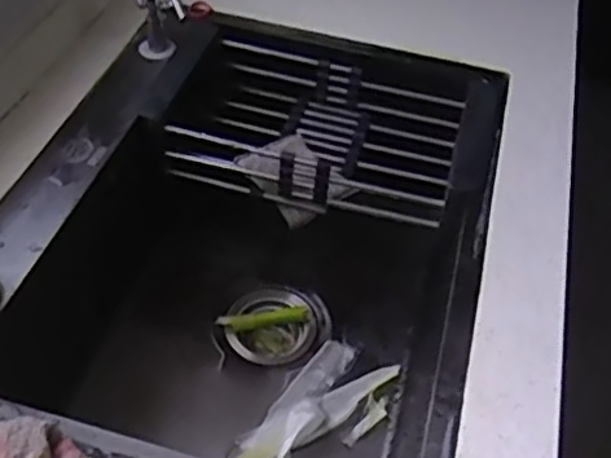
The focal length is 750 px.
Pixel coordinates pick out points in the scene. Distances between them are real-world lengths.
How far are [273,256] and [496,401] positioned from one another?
0.601 meters

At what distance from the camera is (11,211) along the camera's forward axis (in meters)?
0.730

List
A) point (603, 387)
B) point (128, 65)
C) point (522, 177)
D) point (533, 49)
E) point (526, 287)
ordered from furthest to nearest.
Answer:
point (603, 387) > point (533, 49) > point (128, 65) > point (522, 177) > point (526, 287)

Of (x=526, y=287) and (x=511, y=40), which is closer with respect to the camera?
(x=526, y=287)

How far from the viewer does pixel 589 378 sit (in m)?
1.786

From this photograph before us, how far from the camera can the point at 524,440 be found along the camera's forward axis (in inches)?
23.10

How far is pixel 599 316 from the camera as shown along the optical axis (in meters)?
1.811

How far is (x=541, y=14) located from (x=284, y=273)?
1.758 feet

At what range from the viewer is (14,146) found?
31.10 inches

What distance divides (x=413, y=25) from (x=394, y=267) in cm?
36.3

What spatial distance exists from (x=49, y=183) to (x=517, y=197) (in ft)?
1.582

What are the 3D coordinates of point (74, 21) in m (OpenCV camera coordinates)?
(-0.295, -0.265, 0.950)

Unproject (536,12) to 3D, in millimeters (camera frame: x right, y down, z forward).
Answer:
(327, -307, 1055)

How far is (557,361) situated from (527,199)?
0.202 m

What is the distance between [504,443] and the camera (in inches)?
23.02

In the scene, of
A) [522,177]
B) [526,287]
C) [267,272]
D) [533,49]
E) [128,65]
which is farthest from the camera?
[267,272]

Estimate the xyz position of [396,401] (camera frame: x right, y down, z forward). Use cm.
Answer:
(10.3, 19.5, 84.4)

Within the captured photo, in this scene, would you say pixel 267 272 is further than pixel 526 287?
Yes

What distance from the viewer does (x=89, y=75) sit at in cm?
89.0

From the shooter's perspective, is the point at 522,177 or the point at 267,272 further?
the point at 267,272

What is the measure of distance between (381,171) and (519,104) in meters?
0.183

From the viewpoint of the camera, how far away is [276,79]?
0.984 metres

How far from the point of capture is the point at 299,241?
1.148 metres
